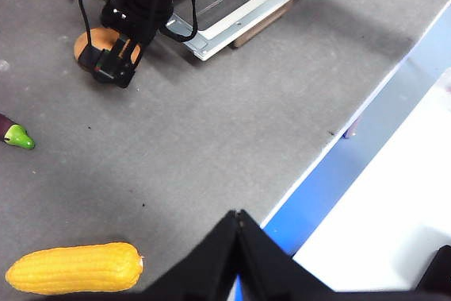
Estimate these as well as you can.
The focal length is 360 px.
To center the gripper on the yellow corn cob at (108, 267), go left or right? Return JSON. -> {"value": "left"}
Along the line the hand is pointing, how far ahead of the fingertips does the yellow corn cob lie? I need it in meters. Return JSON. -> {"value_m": 0.185}
